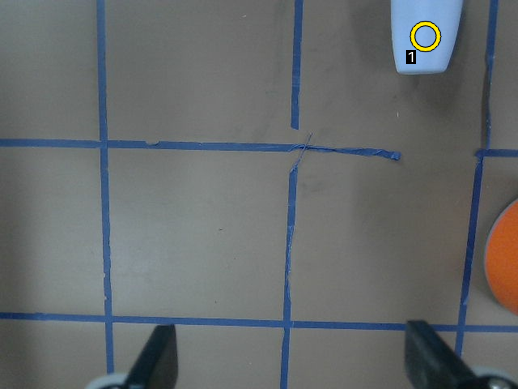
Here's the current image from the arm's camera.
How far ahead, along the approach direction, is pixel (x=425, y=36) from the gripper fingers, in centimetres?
26.6 centimetres

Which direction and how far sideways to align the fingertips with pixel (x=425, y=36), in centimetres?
right by 16.3 centimetres

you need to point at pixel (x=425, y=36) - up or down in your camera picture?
up

